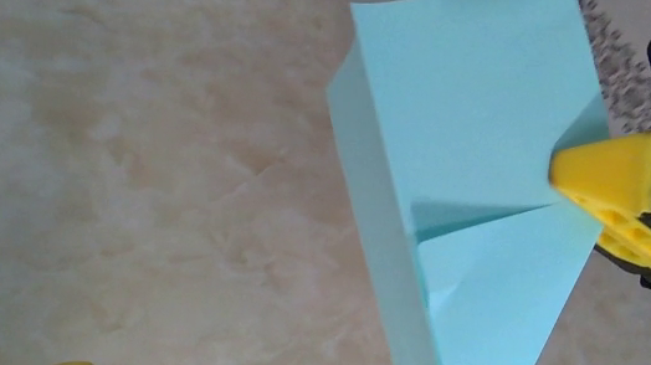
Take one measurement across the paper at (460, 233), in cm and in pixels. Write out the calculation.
Real size ≈ 9.5 cm
Opposite edges: (365, 256), (575, 206)
Size in the image = sqrt((575 - 365)^2 + (256 - 206)^2) = 216 px
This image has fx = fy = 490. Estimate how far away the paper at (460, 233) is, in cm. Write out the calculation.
Depth = focal length * real size / size in the image = 490 * 9.5 / 216 = 21.6 cm
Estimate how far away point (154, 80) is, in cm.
36.2
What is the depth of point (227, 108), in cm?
38.4
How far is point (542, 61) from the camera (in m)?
0.202
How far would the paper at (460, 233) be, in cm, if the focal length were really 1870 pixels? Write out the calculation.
Depth = focal length * real size / size in the image = 1870 * 9.5 / 216 = 82.2 cm
